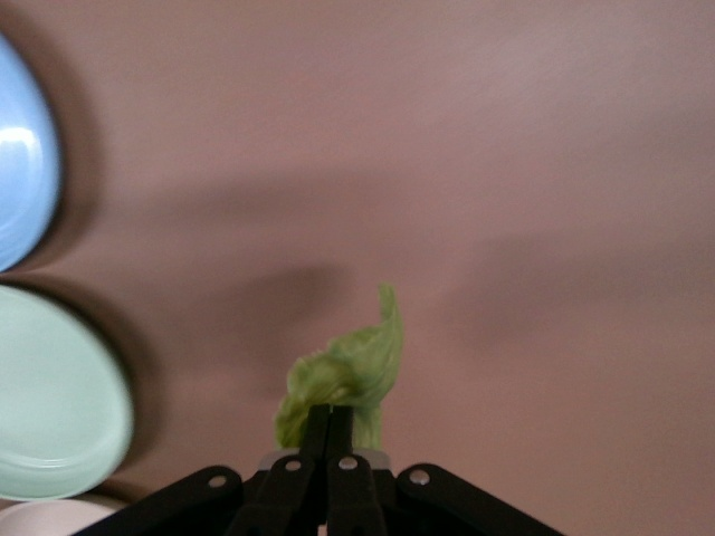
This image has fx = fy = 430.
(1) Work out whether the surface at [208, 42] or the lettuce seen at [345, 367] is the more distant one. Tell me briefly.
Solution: The surface at [208, 42] is the farther one.
